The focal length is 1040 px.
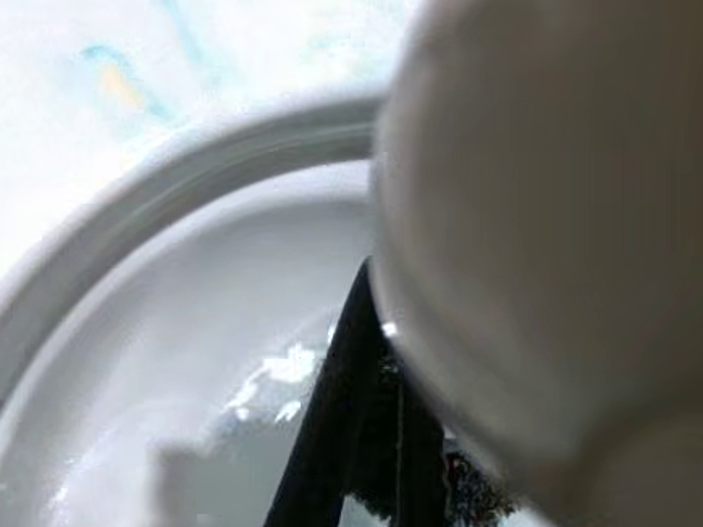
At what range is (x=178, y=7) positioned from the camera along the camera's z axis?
0.977 feet

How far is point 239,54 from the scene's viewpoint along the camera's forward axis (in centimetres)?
29.7

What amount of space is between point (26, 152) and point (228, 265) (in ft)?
0.323

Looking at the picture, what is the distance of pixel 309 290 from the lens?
0.403 m

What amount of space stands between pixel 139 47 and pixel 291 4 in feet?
0.145

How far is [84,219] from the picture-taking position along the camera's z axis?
295 mm

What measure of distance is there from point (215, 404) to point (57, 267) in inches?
4.80

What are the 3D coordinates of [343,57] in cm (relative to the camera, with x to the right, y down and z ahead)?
(-0.2, -5.8, 29.8)

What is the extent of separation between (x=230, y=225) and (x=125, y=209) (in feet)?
0.183

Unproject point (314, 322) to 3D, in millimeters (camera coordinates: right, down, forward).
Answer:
(-14, 23, 419)

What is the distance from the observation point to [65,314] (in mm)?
336

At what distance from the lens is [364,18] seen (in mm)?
300

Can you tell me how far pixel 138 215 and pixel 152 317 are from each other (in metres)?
0.059

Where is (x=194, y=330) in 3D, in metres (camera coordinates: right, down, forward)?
(-0.057, 0.025, 0.388)

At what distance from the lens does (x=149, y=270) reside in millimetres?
356

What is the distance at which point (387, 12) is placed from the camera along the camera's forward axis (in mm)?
300

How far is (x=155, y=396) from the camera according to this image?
391 millimetres
